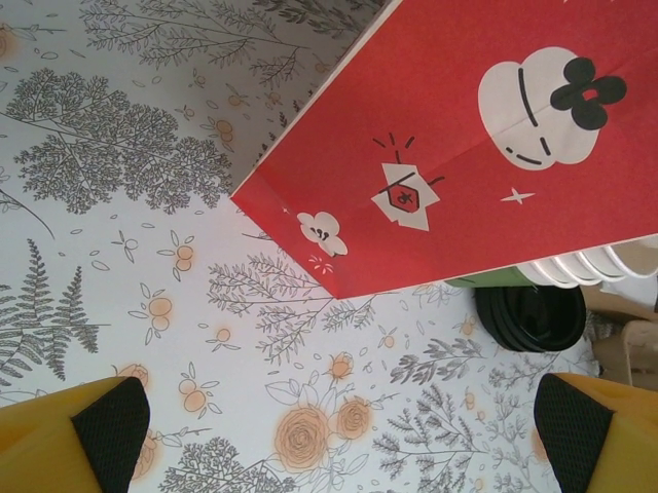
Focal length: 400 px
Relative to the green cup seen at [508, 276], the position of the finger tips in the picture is lower.
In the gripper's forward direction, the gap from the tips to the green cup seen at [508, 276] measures 17.7 cm.
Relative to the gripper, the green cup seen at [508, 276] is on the right.
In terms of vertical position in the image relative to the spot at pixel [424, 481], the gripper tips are further up.
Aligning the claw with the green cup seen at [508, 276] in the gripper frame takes 12.2 cm to the right and 7.1 cm down.
